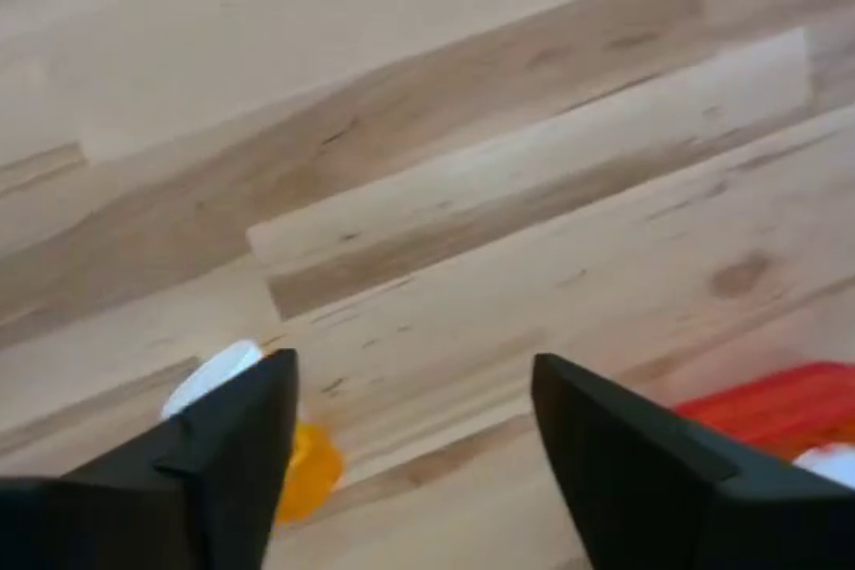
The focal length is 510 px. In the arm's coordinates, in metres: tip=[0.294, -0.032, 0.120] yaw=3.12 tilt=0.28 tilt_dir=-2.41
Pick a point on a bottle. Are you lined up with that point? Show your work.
Bottle: pixel (314, 472)
Going straight down, the gripper lands at: (342, 289)
Error right in the image ≈ -0.016 m
Error up in the image ≈ -0.078 m
Image right, in the arm's axes = (cos(yaw), sin(yaw)) = (cos(3.12), sin(3.12)) = (-1.000, 0.022)
Image up, in the arm's axes = (-sin(yaw), cos(yaw)) = (-0.022, -1.000)
Move = error right * image right + error up * image up = -0.016 * (-1.000, 0.022) + (-0.078) * (-0.022, -1.000) = (0.018, 0.078) m
Target = tip + move = (0.294, -0.032) + (0.018, 0.078) = (0.312, 0.046) m
Length of the move = sqrt(0.018^2 + 0.078^2) = 0.080 m
Lined up (within 0.02 m)? 0.080 >= 0.02, so no
